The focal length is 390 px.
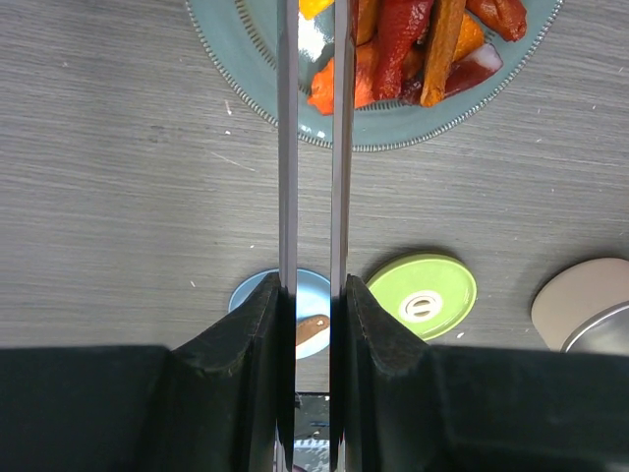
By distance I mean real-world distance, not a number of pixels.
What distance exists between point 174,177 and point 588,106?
0.31 meters

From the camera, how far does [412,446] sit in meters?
0.04

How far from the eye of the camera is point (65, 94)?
0.25 meters

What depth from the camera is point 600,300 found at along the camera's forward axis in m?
0.34

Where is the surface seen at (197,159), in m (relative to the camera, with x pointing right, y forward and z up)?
(-0.086, 0.281, 0.057)

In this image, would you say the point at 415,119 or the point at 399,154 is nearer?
the point at 415,119

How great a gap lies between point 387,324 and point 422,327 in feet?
1.07

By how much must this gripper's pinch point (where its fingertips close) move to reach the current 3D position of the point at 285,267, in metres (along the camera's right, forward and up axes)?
(-0.007, -0.033, 0.008)

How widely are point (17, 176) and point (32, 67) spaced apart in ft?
0.27

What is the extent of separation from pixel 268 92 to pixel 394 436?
0.746 feet

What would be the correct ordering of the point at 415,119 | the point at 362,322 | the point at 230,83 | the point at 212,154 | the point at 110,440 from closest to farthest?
the point at 110,440 < the point at 362,322 < the point at 230,83 < the point at 415,119 < the point at 212,154

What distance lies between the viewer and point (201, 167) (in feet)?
0.94

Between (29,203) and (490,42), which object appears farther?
(29,203)

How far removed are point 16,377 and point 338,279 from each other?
0.09 m

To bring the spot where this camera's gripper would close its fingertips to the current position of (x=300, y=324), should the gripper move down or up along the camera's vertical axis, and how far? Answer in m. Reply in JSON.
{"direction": "down", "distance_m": 0.062}

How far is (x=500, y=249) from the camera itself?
1.184 feet

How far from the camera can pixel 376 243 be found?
342mm

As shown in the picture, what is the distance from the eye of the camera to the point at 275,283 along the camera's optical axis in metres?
0.13

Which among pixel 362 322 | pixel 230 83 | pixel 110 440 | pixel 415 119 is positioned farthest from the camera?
pixel 415 119

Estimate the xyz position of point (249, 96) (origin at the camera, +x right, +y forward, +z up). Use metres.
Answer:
(-0.041, 0.237, 0.087)

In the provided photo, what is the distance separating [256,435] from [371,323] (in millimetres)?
41

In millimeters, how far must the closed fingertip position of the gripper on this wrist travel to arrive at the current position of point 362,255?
205

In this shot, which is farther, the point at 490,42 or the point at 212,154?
the point at 212,154

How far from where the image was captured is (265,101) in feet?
0.79

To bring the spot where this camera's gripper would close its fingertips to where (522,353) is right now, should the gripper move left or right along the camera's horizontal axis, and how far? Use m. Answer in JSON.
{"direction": "right", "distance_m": 0.021}

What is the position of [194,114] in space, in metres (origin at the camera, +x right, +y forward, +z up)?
(-0.082, 0.262, 0.084)

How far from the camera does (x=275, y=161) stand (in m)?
0.29
